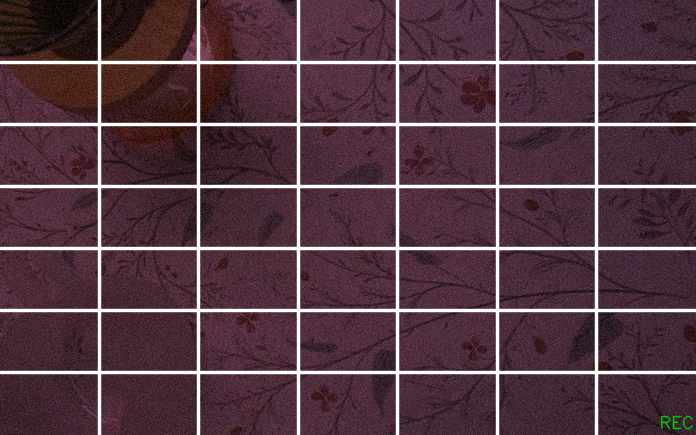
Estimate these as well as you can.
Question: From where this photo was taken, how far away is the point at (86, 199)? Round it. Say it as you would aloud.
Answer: thirty centimetres

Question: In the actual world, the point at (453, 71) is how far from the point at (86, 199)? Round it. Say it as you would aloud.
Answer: twenty-four centimetres

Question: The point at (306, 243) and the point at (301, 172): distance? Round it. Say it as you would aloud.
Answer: four centimetres

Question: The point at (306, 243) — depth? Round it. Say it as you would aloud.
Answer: thirty centimetres

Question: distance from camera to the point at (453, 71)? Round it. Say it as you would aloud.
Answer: thirty-one centimetres

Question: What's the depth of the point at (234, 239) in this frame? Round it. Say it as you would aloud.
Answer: thirty centimetres

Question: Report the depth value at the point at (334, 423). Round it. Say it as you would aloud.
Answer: twenty-nine centimetres

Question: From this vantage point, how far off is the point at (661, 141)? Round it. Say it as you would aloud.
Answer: thirty-one centimetres

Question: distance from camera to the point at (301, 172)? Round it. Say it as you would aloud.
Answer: thirty-one centimetres

